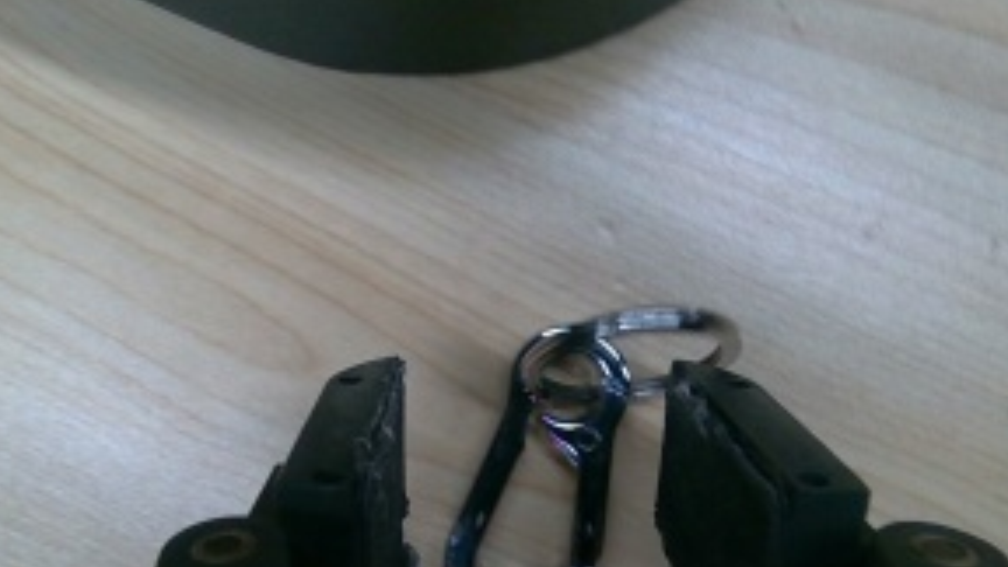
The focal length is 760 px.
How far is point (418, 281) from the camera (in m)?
0.119
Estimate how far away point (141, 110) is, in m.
0.118
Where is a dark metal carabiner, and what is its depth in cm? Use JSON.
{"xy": [582, 432], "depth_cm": 12.0}
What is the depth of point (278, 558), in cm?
6.8
